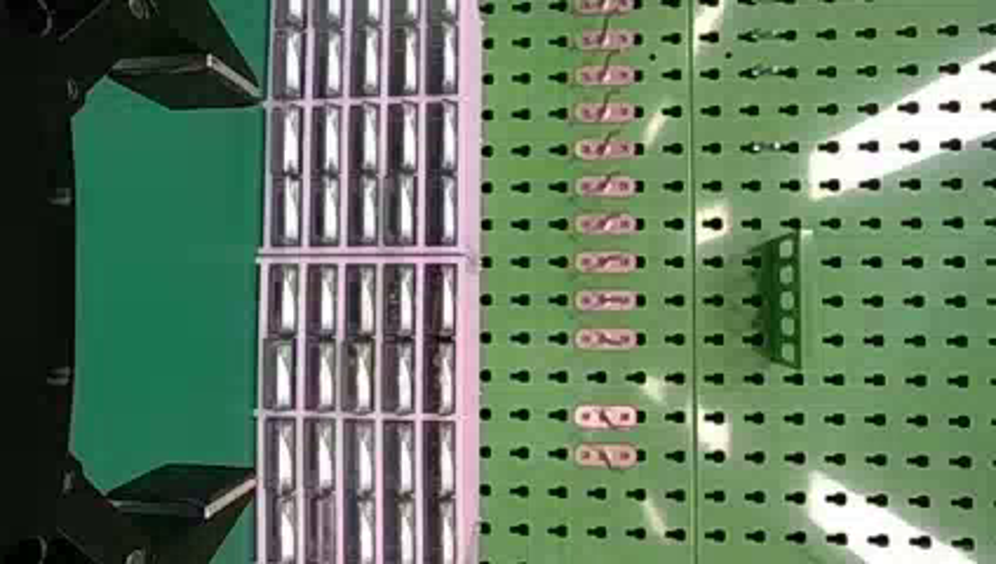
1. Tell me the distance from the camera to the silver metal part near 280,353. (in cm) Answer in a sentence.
The distance between the lens and the silver metal part near 280,353 is 52.6 cm.
